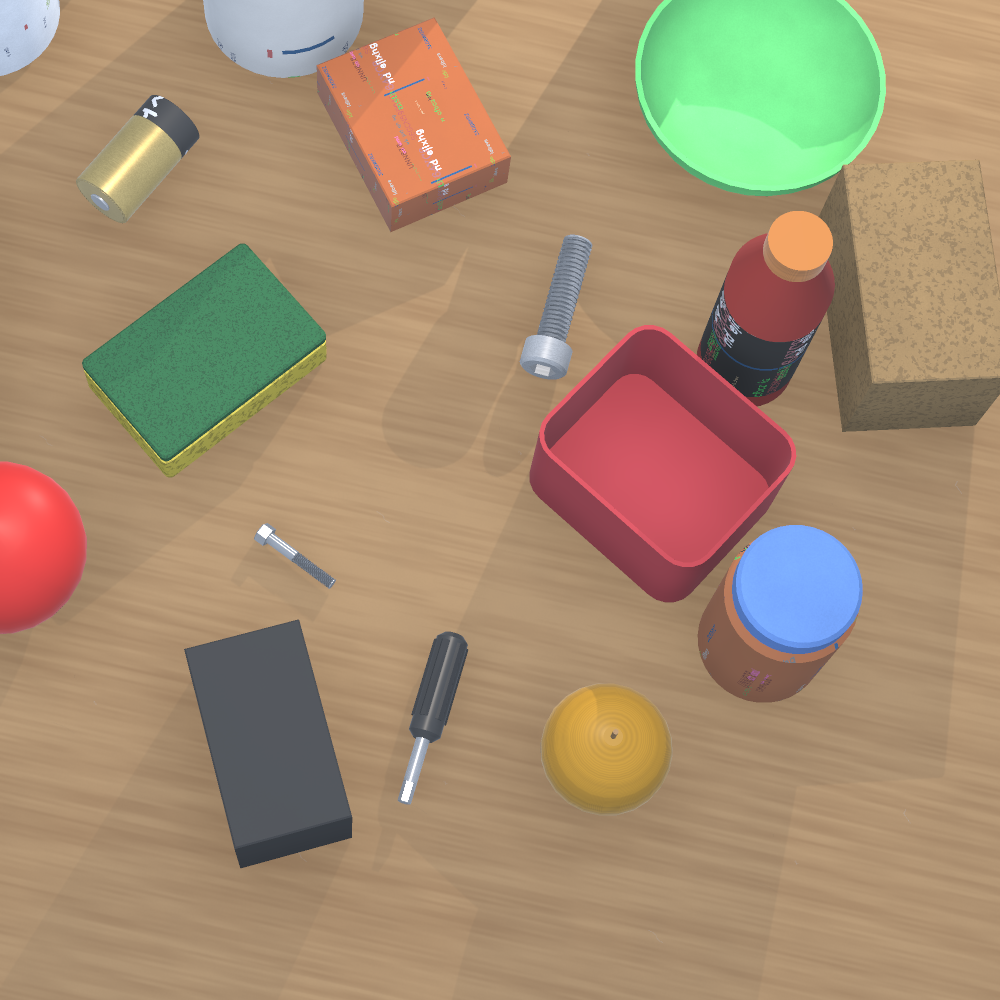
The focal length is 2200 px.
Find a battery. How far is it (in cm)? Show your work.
Pixel: (138, 158)
Endpoints: (95, 207), (180, 109)
Size in pixels = sqrt((180 - 95)^2 + (207 - 109)^2) = 130 px
True size ≈ 6.7 cm
Distance = focal length * true size / size in pixels = 2200 * 6.7 / 130 = 113.4 cm
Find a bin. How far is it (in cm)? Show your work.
Pixel: (659, 462)
Endpoints: (575, 387), (743, 536)
Size in pixels = sqrt((743 - 575)^2 + (536 - 387)^2) = 225 px
True size ≈ 11.0 cm
Distance = focal length * true size / size in pixels = 2200 * 11.0 / 225 = 107.6 cm
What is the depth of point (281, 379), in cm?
110.3
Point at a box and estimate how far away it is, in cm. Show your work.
Pixel: (269, 743)
Endpoints: (241, 634), (298, 852)
Size in pixels = sqrt((298 - 241)^2 + (852 - 634)^2) = 225 px
True size ≈ 10.7 cm
Distance = focal length * true size / size in pixels = 2200 * 10.7 / 225 = 104.6 cm
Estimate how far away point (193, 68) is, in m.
1.178
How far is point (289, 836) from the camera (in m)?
1.002
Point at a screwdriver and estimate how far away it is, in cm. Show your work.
Pixel: (433, 703)
Endpoints: (403, 803), (454, 633)
Size in pixels = sqrt((454 - 403)^2 + (803 - 633)^2) = 177 px
True size ≈ 8.6 cm
Distance = focal length * true size / size in pixels = 2200 * 8.6 / 177 = 106.9 cm
